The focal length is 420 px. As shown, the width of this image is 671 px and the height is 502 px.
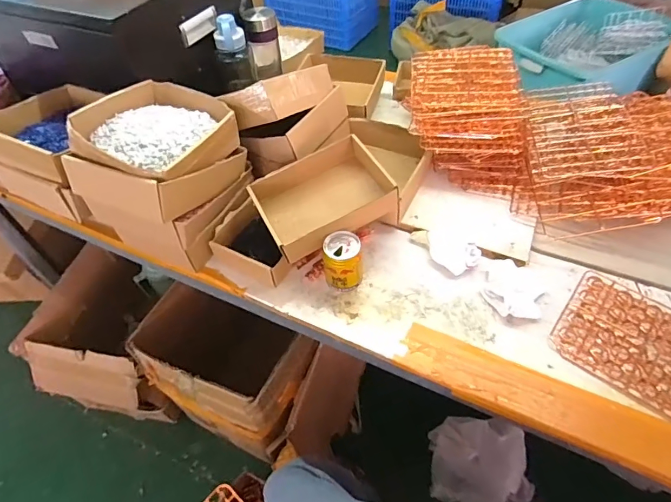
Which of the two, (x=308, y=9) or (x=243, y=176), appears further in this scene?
(x=308, y=9)

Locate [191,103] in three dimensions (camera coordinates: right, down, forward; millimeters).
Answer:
(-263, -272, 756)

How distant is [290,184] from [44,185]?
1.374ft

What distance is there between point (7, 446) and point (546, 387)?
4.488 feet

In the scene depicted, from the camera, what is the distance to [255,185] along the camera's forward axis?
0.72 meters

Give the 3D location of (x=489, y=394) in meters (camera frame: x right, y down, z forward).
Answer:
(0.212, 0.196, 0.586)

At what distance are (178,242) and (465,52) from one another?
0.66 meters

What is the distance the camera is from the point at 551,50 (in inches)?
67.34

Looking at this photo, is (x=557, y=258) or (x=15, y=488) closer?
(x=557, y=258)

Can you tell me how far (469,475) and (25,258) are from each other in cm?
136.2

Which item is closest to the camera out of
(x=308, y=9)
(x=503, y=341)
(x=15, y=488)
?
(x=503, y=341)

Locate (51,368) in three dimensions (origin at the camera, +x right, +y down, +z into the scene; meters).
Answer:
(-0.689, 0.282, 1.047)

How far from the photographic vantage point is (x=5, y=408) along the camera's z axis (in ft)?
4.05

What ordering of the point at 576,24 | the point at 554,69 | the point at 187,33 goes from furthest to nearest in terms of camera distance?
the point at 576,24 > the point at 554,69 > the point at 187,33

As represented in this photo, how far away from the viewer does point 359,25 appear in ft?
7.40

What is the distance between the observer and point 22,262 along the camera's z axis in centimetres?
128.8

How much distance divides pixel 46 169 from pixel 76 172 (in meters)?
0.07

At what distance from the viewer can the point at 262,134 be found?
0.74 metres

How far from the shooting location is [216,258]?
75.0 centimetres

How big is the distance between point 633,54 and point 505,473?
156.9 cm

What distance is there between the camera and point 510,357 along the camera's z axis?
620mm

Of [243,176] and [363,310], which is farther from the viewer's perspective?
[243,176]

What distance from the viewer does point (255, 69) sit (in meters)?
0.89
